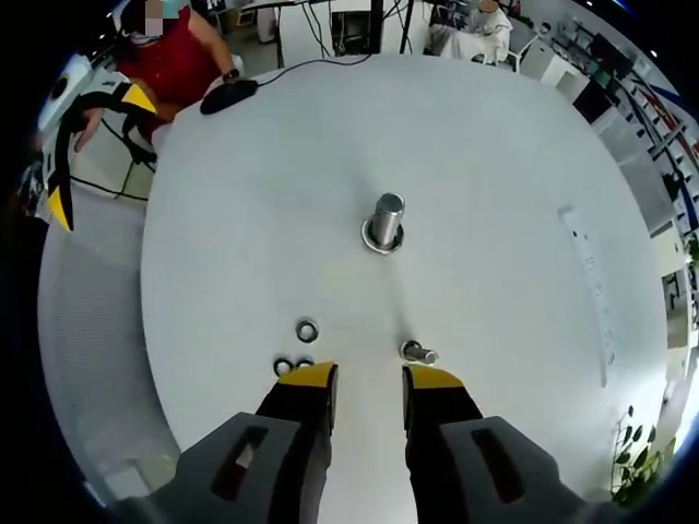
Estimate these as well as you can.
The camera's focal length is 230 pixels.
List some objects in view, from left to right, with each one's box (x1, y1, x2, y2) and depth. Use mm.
1. black computer mouse: [200, 80, 259, 115]; 267 mm
2. small metal bolt: [370, 193, 405, 249]; 150 mm
3. small metal bolt: [399, 341, 438, 366]; 171 mm

